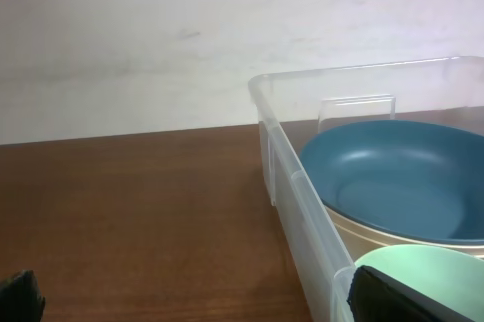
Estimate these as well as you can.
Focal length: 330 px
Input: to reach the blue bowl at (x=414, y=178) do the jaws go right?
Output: Yes.
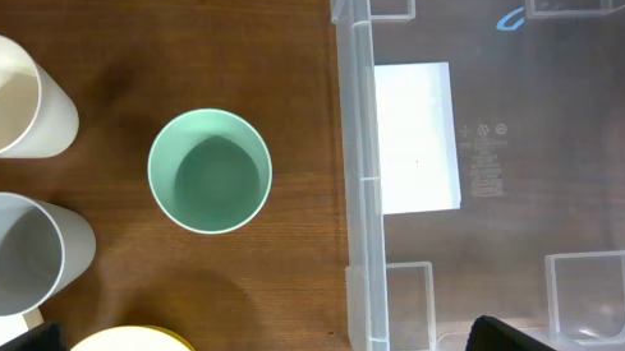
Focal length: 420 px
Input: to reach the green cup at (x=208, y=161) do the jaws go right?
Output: No.
